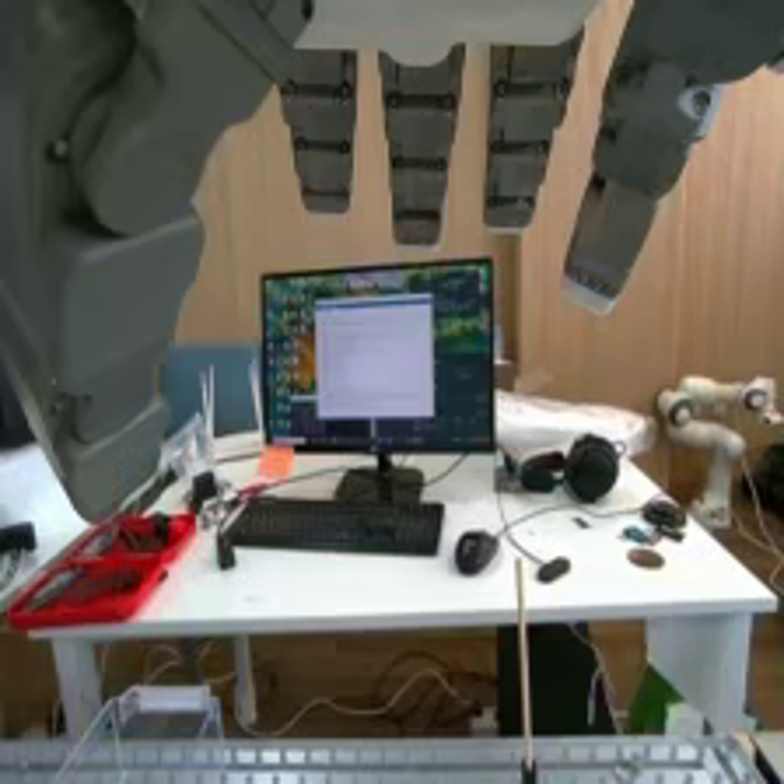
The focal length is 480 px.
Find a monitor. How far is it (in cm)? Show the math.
Pixel: (376, 362)
Endpoints: (264, 378), (491, 378)
Apparent size = 491 - 264 = 227 px
Real size ~ 52.7 cm
Distance from the camera = focal length * real size / apparent size = 480 * 52.7 / 227 = 111.4 cm
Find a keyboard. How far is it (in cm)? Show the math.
Pixel: (274, 523)
Endpoints: (236, 520), (439, 531)
Apparent size = sqrt((439 - 236)**2 + (531 - 520)**2) = 203 px
Real size ~ 42.6 cm
Distance from the camera = focal length * real size / apparent size = 480 * 42.6 / 203 = 100.7 cm
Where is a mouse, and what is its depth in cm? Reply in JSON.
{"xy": [474, 551], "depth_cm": 83.3}
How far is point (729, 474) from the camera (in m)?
2.418
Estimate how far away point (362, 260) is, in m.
2.655
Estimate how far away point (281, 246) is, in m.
2.663
